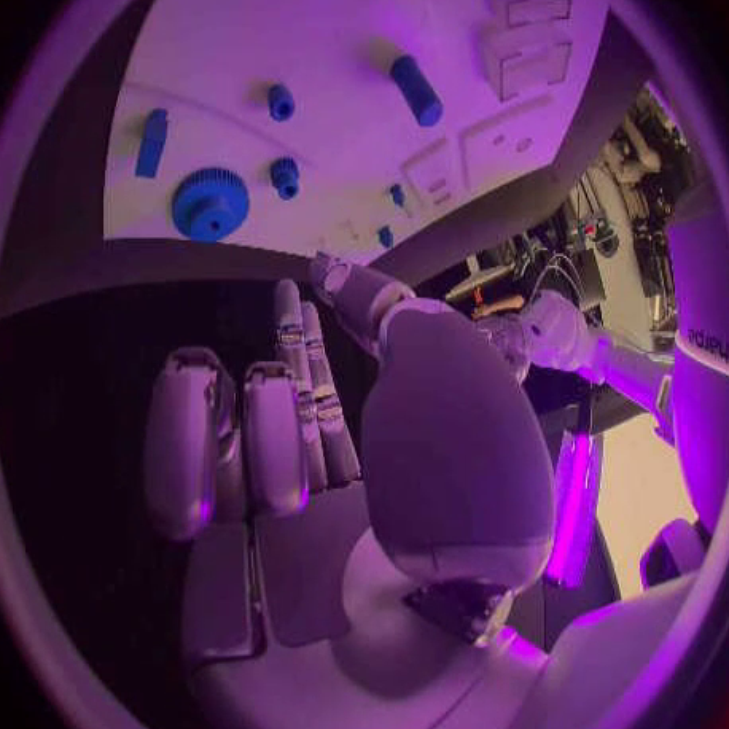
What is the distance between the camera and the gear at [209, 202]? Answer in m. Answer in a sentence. The distance from the camera to the gear at [209, 202] is 0.111 metres.
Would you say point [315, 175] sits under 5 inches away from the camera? no
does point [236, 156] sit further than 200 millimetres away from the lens no
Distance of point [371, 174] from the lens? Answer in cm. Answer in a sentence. The z-distance from the camera to point [371, 174] is 17.9 centimetres.
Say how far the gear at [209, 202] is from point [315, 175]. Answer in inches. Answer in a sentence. The distance of the gear at [209, 202] from point [315, 175] is about 3.5 inches.
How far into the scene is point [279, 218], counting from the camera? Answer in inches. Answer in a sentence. Point [279, 218] lies at roughly 7.4 inches from the camera.
